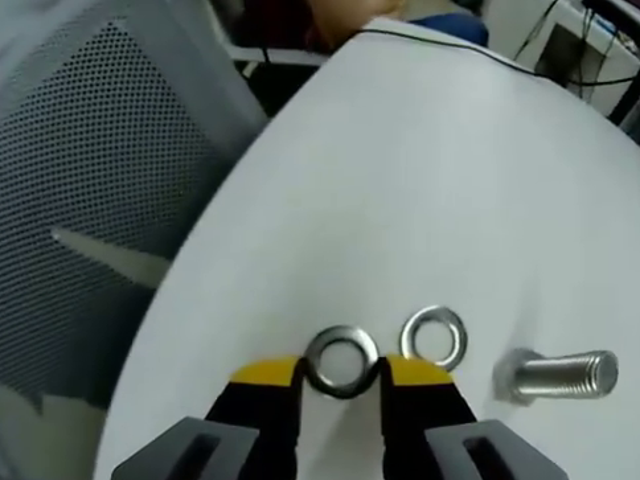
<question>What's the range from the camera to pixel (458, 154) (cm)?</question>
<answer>17.2 cm</answer>
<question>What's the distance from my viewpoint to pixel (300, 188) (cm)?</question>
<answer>16.7 cm</answer>
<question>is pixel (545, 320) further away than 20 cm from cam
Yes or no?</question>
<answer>no</answer>
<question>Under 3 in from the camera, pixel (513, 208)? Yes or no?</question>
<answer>no</answer>
